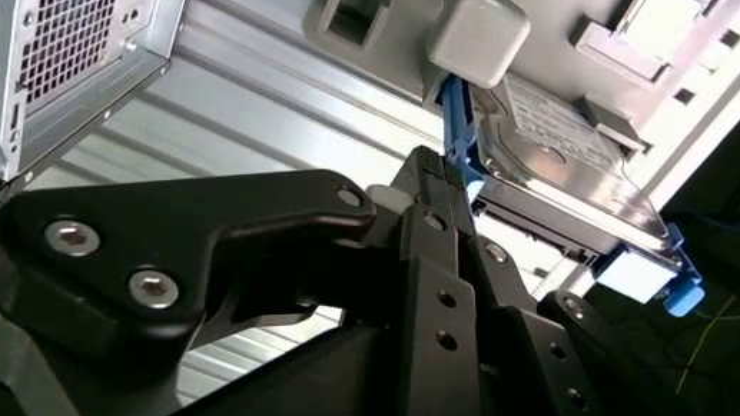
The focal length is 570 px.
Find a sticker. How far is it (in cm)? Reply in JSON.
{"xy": [557, 126], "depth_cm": 29.0}
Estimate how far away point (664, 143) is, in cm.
37.0
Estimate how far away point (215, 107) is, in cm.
37.4
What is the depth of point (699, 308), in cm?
144.7
